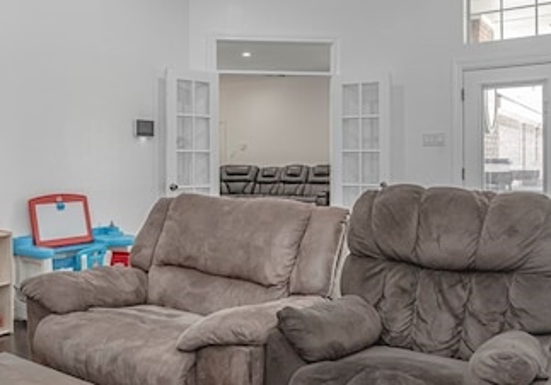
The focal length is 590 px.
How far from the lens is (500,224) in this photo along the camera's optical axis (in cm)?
226

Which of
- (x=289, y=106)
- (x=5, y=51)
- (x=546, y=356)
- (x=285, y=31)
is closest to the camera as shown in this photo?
(x=546, y=356)

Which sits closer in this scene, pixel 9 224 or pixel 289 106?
pixel 9 224

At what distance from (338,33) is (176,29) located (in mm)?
1683

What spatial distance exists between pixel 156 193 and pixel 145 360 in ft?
11.4

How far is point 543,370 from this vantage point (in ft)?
5.52

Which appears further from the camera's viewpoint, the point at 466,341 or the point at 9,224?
the point at 9,224

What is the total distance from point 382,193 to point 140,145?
3303 millimetres

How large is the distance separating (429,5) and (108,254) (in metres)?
3.82

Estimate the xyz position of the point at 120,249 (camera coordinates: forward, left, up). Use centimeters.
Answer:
(455, 122, -44)

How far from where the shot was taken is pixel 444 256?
232 cm

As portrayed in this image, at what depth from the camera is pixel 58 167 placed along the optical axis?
457 cm

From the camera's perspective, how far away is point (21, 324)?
414 centimetres

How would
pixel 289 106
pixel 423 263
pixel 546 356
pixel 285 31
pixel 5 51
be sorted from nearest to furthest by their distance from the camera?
1. pixel 546 356
2. pixel 423 263
3. pixel 5 51
4. pixel 285 31
5. pixel 289 106

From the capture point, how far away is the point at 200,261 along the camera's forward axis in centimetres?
287

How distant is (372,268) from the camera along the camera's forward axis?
8.09 ft

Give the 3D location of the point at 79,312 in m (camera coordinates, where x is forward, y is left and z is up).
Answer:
(2.67, 0.90, -0.55)

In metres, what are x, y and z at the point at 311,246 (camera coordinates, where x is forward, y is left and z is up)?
(2.65, -0.16, -0.24)

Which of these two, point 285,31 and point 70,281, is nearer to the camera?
point 70,281

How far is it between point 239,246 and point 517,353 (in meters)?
1.41

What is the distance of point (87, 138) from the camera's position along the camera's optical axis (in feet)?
15.8

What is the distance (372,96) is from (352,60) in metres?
0.48

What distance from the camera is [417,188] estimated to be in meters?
2.55
